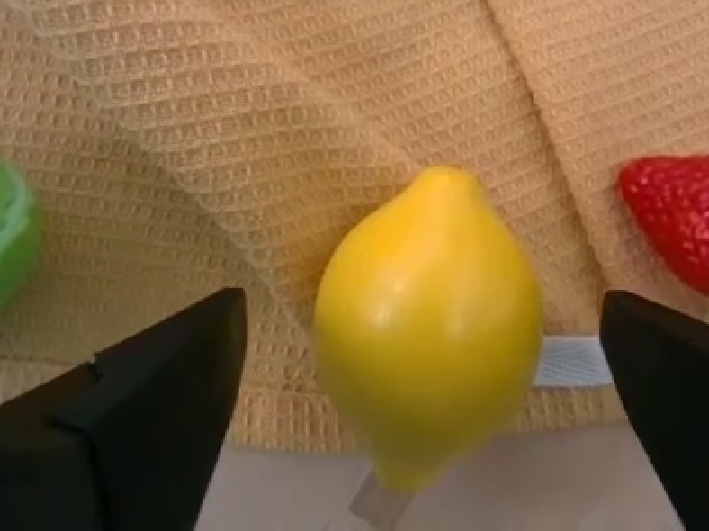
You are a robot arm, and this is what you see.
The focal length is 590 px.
If an object sitting exactly at the photo's centre swapped places with the orange-yellow waffle cloth at [243, 98], which way would that object move, right or left?
=> left
Which way, left or right, should you tell someone standing behind the camera and facing the same way to turn so the orange-yellow waffle cloth at [243, 98] is straight ahead?
=> left
